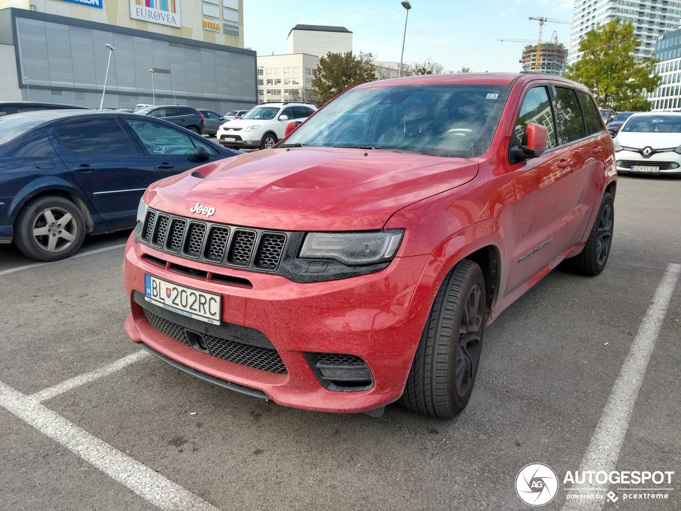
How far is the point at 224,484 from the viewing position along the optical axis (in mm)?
2150

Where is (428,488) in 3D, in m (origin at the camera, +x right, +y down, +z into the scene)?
(0.35, 0.93, 2.13)

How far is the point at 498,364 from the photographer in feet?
10.5

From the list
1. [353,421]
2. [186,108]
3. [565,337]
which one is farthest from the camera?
[186,108]

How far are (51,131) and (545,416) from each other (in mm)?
5149

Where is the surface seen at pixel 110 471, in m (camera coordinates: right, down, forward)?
(-0.94, 0.89, 2.21)

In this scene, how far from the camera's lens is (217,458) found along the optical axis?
2.31 meters

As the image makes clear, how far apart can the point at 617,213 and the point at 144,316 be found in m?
7.69

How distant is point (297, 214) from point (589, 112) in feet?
12.0

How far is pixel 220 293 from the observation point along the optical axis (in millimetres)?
2219

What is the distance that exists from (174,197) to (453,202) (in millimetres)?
1333

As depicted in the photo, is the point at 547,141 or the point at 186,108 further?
the point at 186,108

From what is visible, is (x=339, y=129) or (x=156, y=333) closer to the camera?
(x=156, y=333)

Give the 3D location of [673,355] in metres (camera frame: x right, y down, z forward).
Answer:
(2.09, 0.63, 3.36)

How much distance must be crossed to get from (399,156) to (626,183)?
10.7 m

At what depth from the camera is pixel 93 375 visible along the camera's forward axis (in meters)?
3.02

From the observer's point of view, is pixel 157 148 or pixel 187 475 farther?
pixel 157 148

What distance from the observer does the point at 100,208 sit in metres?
5.68

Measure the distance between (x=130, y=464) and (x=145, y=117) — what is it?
16.2 feet

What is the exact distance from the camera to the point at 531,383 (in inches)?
117

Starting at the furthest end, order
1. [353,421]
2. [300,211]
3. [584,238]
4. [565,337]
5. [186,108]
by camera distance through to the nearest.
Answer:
[186,108]
[584,238]
[565,337]
[353,421]
[300,211]

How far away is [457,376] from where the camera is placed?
2518 mm

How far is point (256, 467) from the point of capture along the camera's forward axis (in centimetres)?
226
